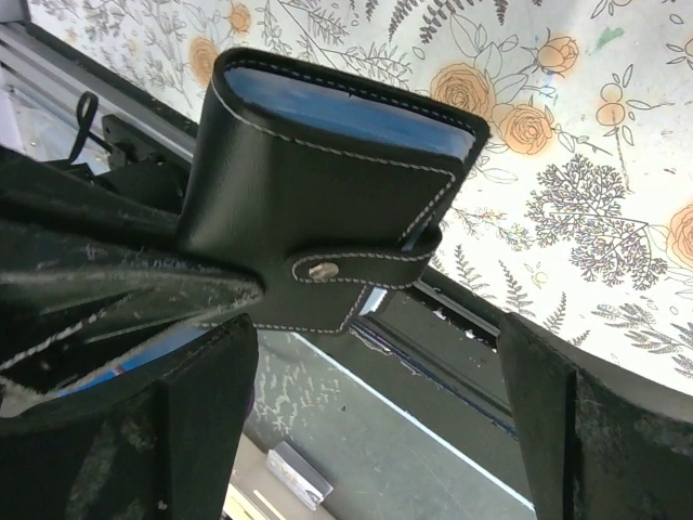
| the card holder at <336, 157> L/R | left |
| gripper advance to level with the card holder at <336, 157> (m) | 0.017 |
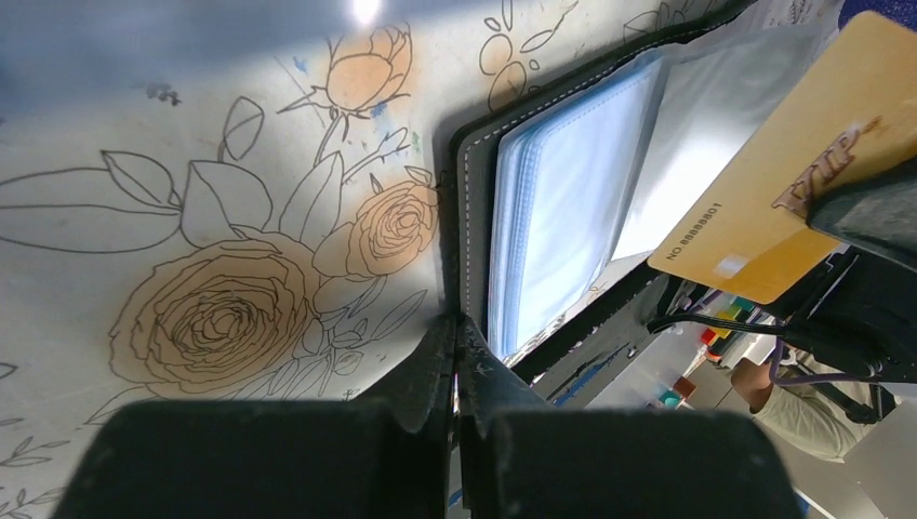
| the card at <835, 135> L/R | right |
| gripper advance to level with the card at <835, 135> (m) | 0.027 |
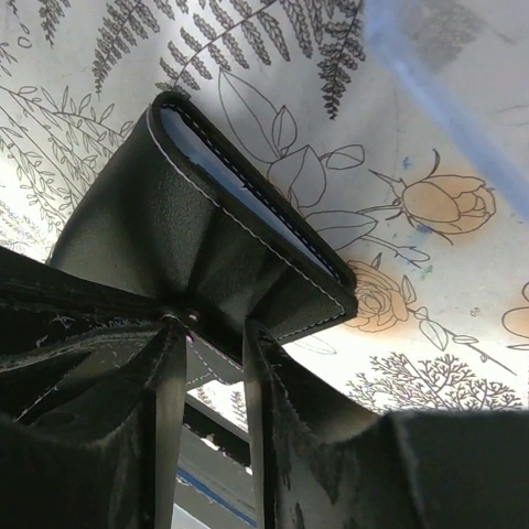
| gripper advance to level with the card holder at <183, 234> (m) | 0.011 |
